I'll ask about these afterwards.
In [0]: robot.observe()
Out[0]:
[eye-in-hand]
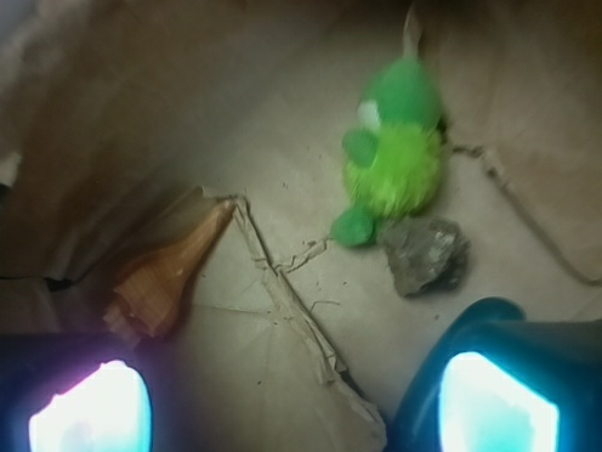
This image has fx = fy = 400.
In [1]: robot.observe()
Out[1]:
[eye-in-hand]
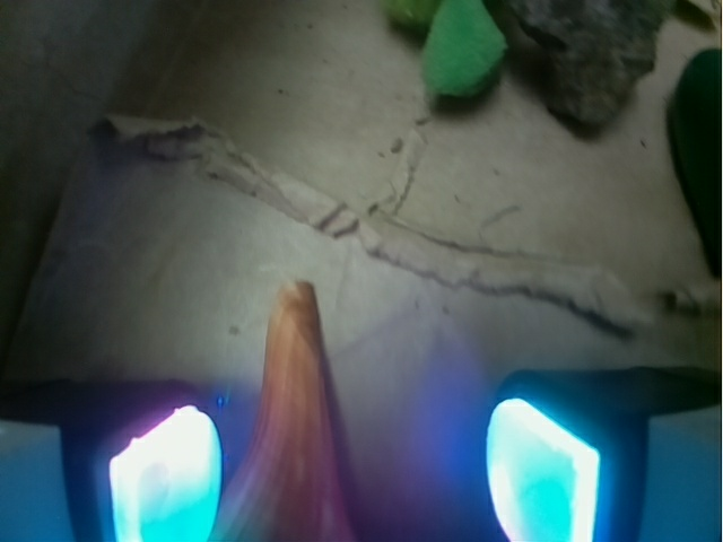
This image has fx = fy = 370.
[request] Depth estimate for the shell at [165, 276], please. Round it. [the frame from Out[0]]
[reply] 18 centimetres
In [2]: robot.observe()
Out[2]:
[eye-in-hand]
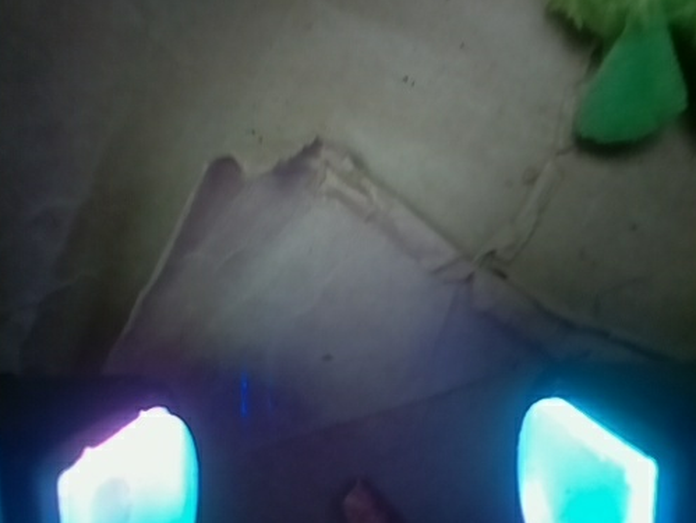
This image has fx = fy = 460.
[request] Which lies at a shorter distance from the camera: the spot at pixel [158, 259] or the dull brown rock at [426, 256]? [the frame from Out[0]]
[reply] The dull brown rock at [426, 256]
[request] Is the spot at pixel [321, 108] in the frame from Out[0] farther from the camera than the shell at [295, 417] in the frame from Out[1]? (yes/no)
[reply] Yes
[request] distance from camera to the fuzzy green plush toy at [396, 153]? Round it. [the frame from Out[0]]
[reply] 15 centimetres
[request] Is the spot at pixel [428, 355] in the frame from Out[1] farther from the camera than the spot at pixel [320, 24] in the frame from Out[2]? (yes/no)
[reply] No
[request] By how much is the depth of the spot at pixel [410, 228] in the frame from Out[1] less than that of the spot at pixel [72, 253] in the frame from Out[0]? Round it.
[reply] 11 centimetres
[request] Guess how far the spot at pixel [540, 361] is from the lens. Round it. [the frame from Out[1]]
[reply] 7 centimetres
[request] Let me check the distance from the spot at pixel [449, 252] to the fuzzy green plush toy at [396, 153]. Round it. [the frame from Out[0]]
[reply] 4 centimetres
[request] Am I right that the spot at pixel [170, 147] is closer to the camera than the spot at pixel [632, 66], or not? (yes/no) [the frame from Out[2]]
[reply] No
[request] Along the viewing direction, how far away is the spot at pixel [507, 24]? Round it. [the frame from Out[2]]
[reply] 10 centimetres
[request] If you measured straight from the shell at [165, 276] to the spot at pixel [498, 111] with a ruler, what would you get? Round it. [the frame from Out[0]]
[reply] 17 centimetres
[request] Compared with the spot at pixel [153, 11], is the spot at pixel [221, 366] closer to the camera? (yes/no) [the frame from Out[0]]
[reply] No
